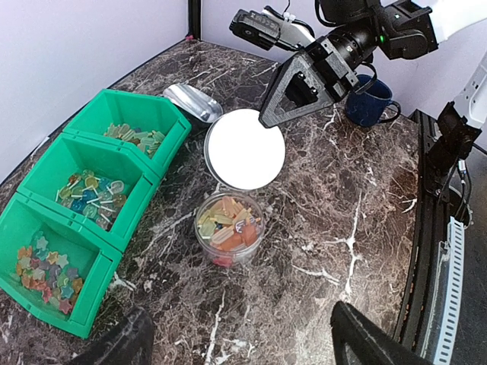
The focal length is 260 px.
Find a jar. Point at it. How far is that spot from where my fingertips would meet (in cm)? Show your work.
Where the fingertips would meet: at (243, 321), depth ≈ 9.2 cm
Jar: at (261, 229), depth ≈ 30.5 cm
Forward = object depth − fingertip depth = 30.5 − 9.2 = 21.3 cm
Right of the fingertips ≈ 2.6 cm
Down from the fingertips ≈ 0.0 cm
Distance = √(forward² + right² + down²) = √(21.3² + 2.6² + 0.0²) = 21.5 cm
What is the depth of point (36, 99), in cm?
40.8
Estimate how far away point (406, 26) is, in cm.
22.7
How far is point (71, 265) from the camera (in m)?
0.303
